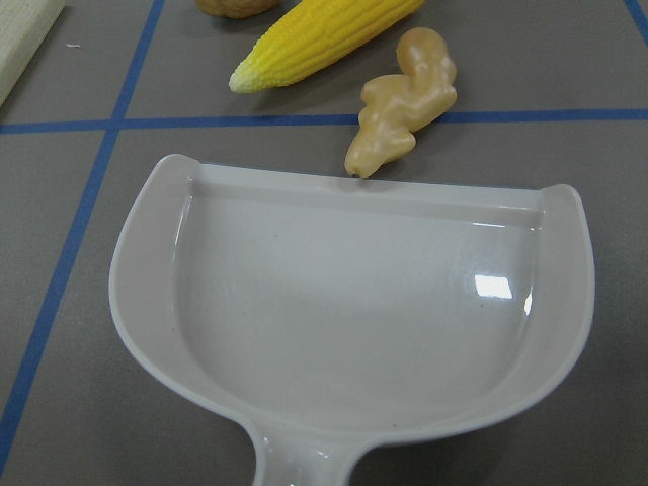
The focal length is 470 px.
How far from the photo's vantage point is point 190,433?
0.224m

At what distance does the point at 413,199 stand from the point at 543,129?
0.353 feet

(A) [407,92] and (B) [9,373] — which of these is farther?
(A) [407,92]

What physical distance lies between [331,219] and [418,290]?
0.067m

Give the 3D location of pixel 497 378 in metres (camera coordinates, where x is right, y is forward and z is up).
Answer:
(0.084, 0.228, -0.064)

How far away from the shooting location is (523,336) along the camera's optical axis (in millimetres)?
237

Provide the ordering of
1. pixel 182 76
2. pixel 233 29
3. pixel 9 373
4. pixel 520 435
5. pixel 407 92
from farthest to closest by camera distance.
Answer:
1. pixel 233 29
2. pixel 182 76
3. pixel 407 92
4. pixel 9 373
5. pixel 520 435

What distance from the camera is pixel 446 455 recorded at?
0.212 meters

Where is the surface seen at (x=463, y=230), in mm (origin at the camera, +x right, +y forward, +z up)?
(80, 272, 9)

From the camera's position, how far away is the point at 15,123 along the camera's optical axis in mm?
344

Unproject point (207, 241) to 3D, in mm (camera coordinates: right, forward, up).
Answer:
(-70, 279, 3)

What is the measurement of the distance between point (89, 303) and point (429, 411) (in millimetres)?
191

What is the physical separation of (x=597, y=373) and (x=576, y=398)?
1.8cm

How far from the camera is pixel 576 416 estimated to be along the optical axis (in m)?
0.217

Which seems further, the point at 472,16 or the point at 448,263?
the point at 472,16

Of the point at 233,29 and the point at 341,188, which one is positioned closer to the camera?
the point at 341,188

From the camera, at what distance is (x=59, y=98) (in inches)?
14.01

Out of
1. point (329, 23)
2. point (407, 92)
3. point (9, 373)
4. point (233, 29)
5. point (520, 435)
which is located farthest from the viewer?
point (233, 29)

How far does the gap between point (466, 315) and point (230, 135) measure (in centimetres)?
19.6

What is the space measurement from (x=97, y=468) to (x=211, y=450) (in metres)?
0.053

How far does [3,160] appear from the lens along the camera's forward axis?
1.066ft

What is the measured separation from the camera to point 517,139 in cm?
30.7

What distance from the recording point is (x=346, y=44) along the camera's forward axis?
336 mm
